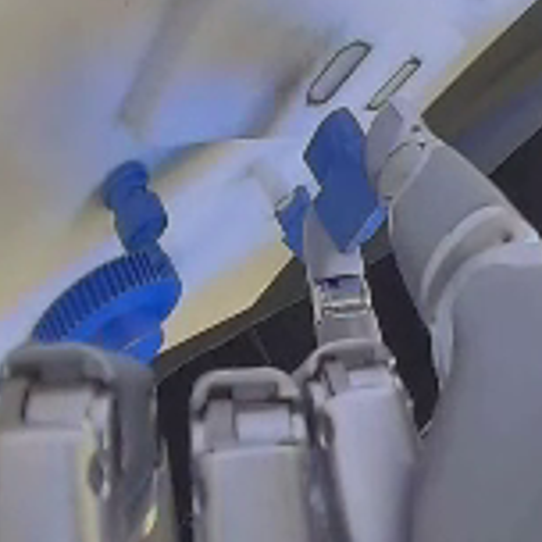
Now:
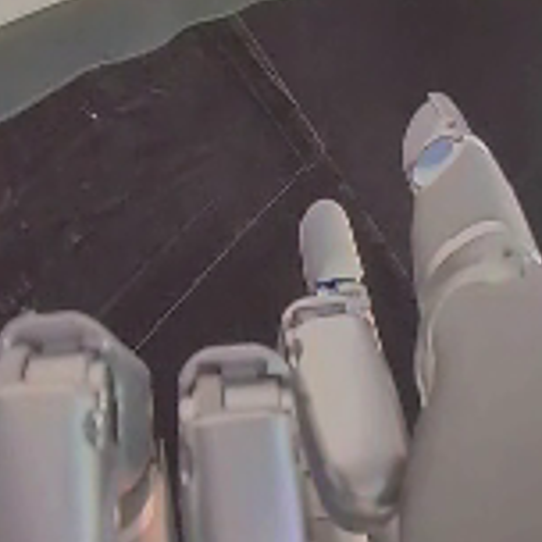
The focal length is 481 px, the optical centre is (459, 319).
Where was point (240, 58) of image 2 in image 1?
hidden
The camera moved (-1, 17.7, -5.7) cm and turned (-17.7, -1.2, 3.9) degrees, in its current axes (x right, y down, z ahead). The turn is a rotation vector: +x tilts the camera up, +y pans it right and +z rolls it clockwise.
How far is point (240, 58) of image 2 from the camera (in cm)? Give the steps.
Same point in image 1: hidden, so can't triangulate
Depth by eye ≈ 78.7 cm
